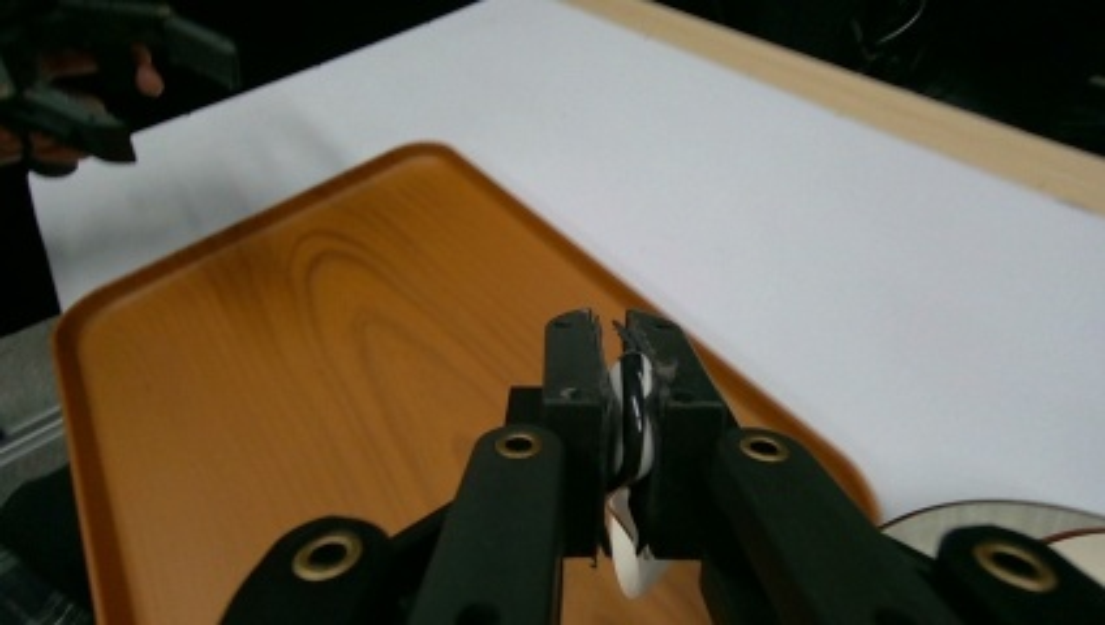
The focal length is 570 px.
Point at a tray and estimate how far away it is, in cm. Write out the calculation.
Location: (290, 368)
Endpoints: (79, 494), (571, 248)
Span in pixels = √((571 - 79)² + (494 - 248)²) = 550 px
Actual span ≈ 26.7 cm
Depth = focal length · actual span / span in pixels = 570 · 26.7 / 550 = 27.7 cm
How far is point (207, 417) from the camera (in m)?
0.285
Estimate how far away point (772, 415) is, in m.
0.246
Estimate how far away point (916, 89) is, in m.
1.544
